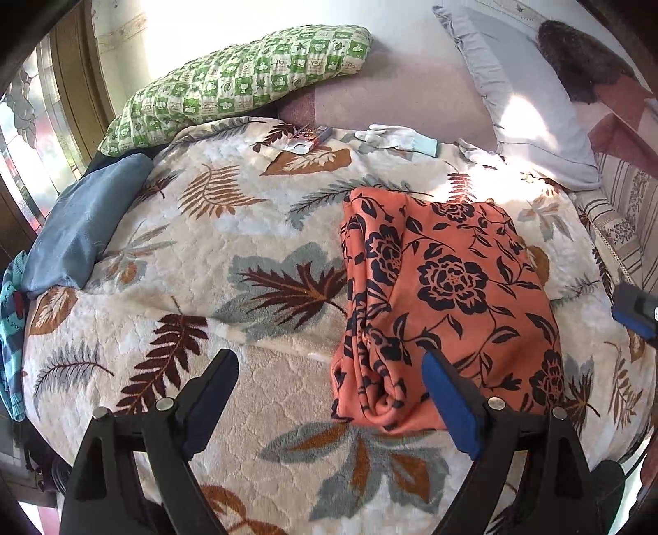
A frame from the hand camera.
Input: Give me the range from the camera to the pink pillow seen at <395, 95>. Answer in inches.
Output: From the lens, the pink pillow seen at <395, 95> is about 17.4 in away.
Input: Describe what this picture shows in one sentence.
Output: Dark gripper arms reach over a bed with a leaf-patterned cover, a folded orange floral cloth and several pillows.
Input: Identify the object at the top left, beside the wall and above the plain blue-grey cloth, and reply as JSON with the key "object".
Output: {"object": "pillow"}
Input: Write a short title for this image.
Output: Folded Floral Cloth on a Bed
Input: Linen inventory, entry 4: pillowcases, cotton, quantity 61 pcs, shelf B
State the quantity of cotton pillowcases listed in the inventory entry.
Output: The entry lists 61 pcs of cotton pillowcases.
